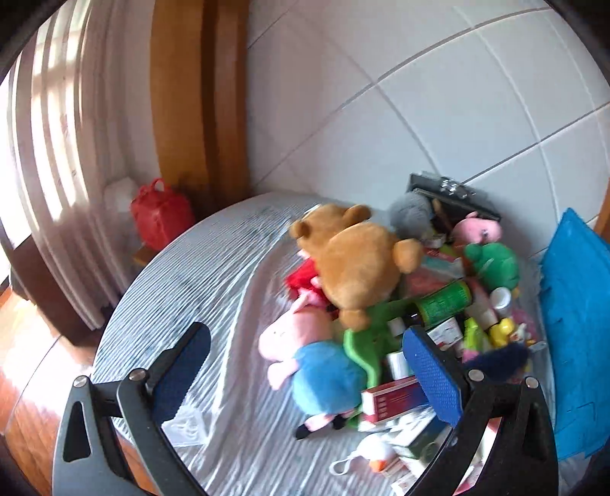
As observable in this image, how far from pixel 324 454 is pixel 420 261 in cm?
30.8

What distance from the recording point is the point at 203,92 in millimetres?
631

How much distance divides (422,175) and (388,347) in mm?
602

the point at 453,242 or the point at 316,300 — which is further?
the point at 453,242

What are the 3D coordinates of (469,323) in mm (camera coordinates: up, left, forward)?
(-116, -288, 326)

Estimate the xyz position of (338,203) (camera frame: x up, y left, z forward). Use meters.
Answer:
(0.202, -0.127, 0.857)

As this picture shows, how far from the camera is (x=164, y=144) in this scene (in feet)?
2.670

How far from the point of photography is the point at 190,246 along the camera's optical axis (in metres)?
0.614

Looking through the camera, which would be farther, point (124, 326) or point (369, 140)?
point (369, 140)

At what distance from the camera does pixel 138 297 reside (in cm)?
45.1

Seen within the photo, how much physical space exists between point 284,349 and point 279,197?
2.149 ft

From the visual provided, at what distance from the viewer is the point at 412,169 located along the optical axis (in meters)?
0.687

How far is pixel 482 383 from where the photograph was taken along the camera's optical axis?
2.32 inches

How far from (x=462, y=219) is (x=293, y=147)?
63.8cm

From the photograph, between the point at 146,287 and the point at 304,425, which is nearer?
the point at 304,425

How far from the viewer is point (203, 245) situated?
62.1cm

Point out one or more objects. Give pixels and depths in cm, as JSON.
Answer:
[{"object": "round table", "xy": [214, 275], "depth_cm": 53.1}, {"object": "brown teddy bear", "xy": [358, 263], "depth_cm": 30.0}, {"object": "red bag", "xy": [160, 214], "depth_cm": 71.5}]

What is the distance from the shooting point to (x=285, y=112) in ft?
2.458
